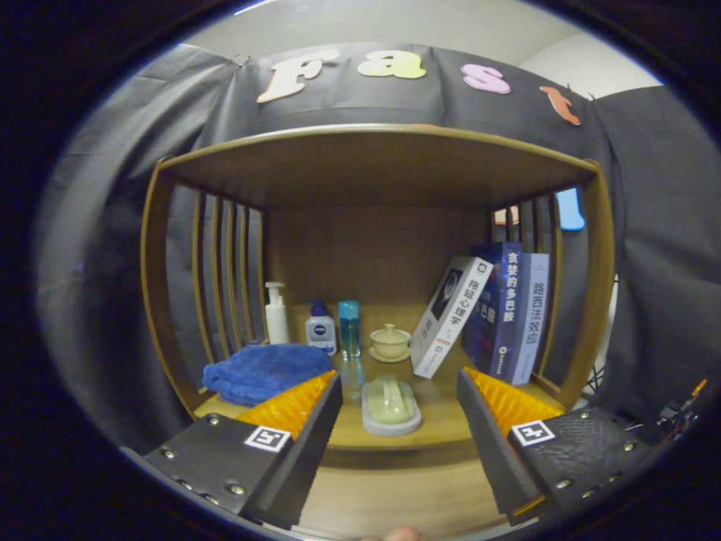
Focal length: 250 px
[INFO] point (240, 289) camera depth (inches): 17.8
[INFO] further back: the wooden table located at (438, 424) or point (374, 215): point (374, 215)
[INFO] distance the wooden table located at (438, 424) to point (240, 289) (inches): 17.2
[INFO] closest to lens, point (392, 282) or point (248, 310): point (248, 310)
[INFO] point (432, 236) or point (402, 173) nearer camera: point (402, 173)
